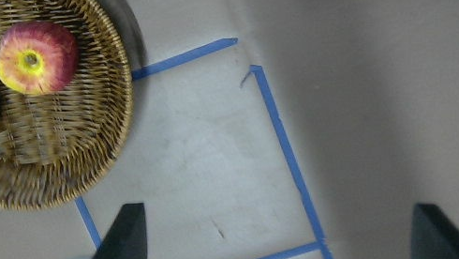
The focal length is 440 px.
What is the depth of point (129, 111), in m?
0.427
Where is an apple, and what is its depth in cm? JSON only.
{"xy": [37, 57], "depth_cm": 38.5}
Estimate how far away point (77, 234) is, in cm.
49.5
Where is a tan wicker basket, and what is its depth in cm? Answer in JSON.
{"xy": [51, 144], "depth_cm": 46.4}
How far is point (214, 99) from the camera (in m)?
0.454
